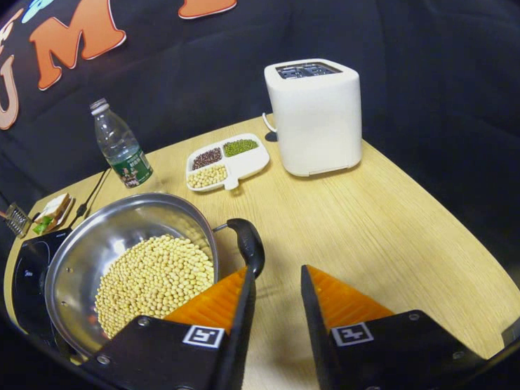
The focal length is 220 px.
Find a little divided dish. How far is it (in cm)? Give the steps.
Position in the image: (234, 157)
Edge pixels: (185, 179), (266, 150)
Apparent size = √((266 − 185)² + (179 − 150)²) = 86 px
Real size ≈ 15.7 cm
Depth = focal length × real size / apparent size = 220 × 15.7 / 86 = 40.2 cm
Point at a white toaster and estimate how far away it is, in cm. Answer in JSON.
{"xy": [311, 86], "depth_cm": 24.9}
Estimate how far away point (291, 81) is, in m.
0.259
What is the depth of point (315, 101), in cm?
25.9
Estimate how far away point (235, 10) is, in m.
0.470
